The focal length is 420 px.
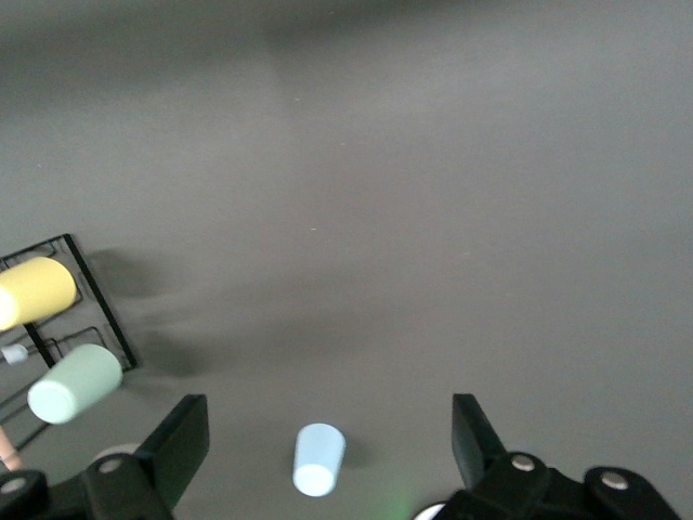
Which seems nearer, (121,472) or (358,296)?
(121,472)

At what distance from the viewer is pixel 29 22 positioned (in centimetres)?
52.5

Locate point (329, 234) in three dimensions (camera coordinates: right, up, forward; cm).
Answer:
(-2.7, 3.8, 58.7)

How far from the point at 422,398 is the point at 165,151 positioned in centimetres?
52.3

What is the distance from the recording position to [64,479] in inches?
28.75

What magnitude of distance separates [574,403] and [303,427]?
1.411ft

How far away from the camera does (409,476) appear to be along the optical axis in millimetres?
700

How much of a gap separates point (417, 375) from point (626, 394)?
1.068 ft

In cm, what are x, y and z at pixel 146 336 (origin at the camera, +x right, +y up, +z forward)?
(-31.3, -11.6, 64.5)

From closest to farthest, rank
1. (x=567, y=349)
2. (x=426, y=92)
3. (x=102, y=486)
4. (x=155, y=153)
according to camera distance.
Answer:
(x=102, y=486) → (x=426, y=92) → (x=155, y=153) → (x=567, y=349)

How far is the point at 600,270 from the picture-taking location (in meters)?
0.587

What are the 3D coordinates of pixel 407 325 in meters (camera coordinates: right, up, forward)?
(0.087, -0.095, 0.623)

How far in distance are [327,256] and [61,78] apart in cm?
42.0

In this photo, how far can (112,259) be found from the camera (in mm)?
611

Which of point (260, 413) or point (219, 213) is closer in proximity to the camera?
point (219, 213)

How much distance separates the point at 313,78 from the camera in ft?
1.742

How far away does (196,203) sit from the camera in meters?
0.582

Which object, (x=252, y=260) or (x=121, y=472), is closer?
(x=121, y=472)

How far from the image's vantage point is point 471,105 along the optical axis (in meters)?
0.533

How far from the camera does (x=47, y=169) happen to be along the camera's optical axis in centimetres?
57.7

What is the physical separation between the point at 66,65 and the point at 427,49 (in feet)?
1.521

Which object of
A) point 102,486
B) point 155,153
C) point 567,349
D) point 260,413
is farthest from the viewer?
point 260,413

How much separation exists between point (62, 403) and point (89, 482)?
0.504 metres
